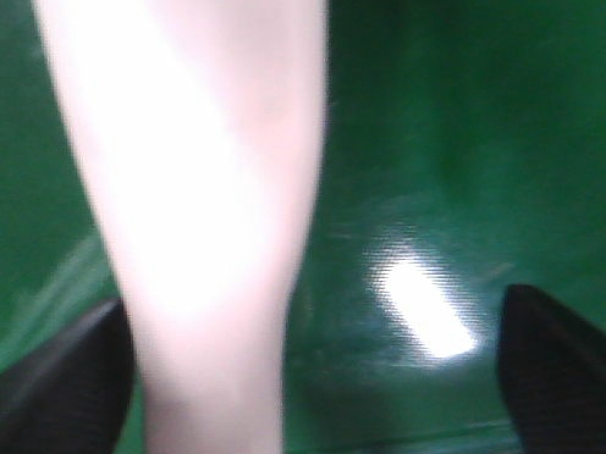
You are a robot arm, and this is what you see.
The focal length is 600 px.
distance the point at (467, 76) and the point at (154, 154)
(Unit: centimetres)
7.8 cm or so.
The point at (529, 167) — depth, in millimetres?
I'd say 145 mm.
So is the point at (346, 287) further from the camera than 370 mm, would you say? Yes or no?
No.
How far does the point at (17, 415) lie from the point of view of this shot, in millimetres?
Its depth is about 79 mm.
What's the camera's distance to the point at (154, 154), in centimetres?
Close to 8.9 cm.
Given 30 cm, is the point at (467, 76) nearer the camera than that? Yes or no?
Yes.
